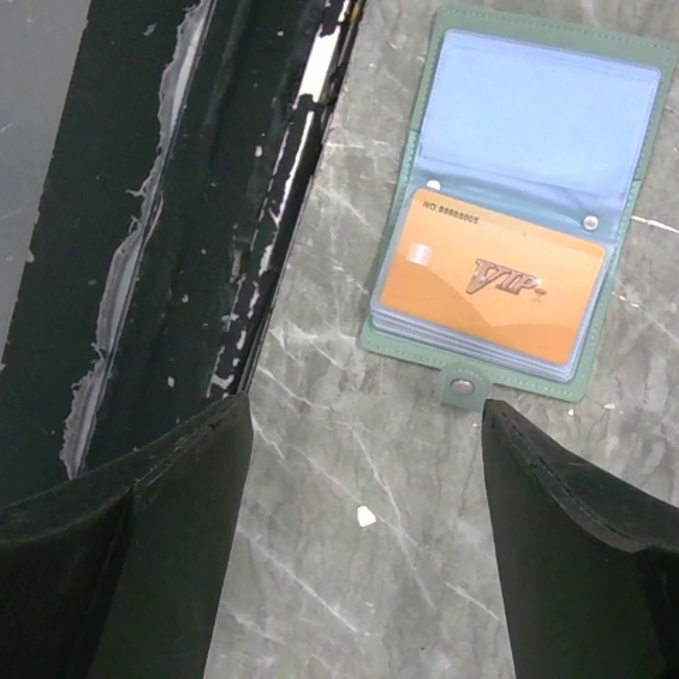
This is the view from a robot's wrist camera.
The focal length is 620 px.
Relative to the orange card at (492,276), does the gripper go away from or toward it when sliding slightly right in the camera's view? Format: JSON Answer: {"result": "toward"}
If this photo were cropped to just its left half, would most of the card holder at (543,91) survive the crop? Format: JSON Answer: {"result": "no"}
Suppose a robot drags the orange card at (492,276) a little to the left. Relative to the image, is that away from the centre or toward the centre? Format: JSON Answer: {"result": "toward the centre"}
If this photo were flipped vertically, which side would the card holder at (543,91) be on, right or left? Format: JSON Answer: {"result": "right"}
